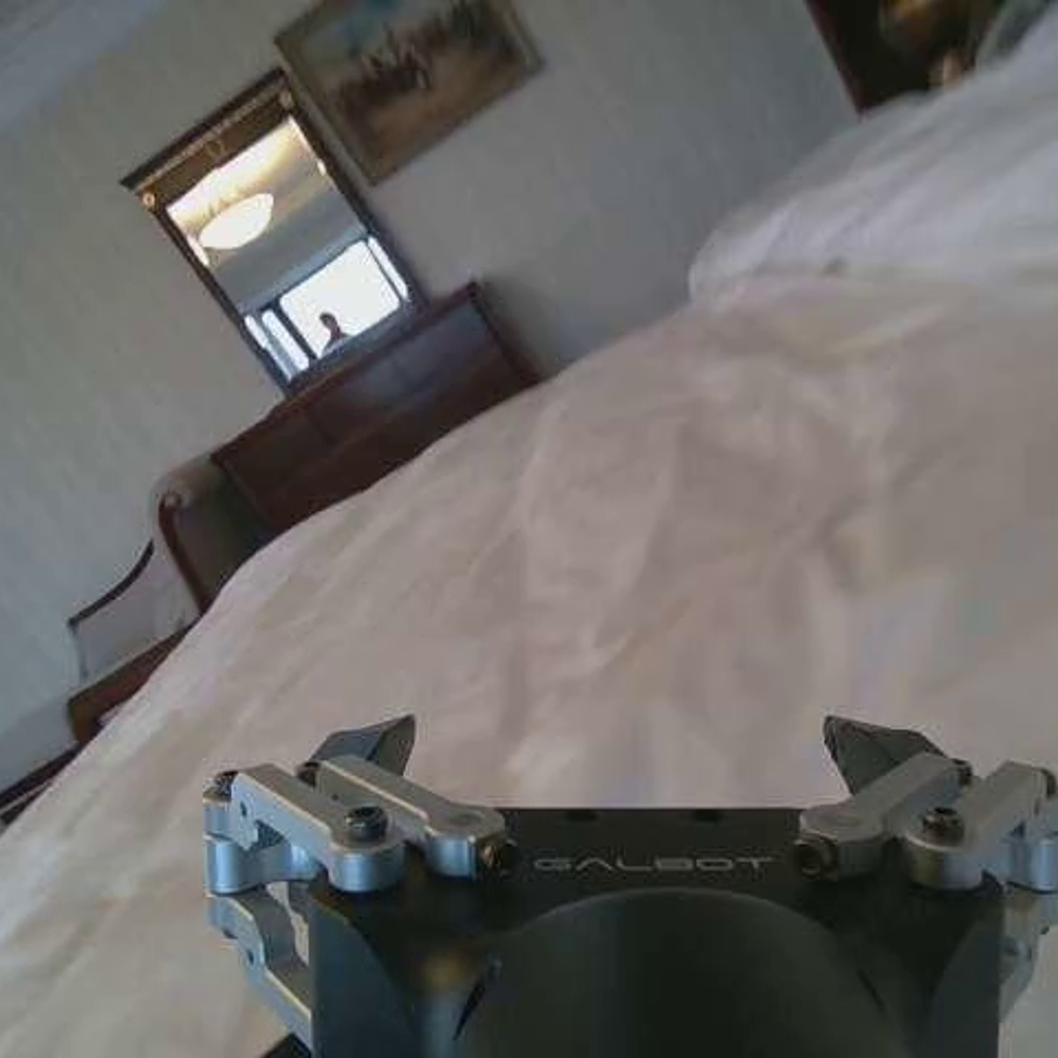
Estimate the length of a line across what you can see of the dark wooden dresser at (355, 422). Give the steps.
True size ≈ 111.6 cm
Edge pixels: (242, 493), (499, 334)
Size in the image = √((499 - 242)² + (493 - 334)²) = 302 px
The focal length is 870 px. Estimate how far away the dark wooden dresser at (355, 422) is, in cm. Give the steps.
Distance = focal length · true size / size in the image = 870 · 111.6 / 302 = 321.5 cm
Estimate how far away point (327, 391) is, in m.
3.083
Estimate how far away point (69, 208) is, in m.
3.300
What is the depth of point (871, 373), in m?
0.567
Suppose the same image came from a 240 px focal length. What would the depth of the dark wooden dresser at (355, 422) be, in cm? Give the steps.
Distance = focal length · true size / size in the image = 240 · 111.6 / 302 = 88.7 cm
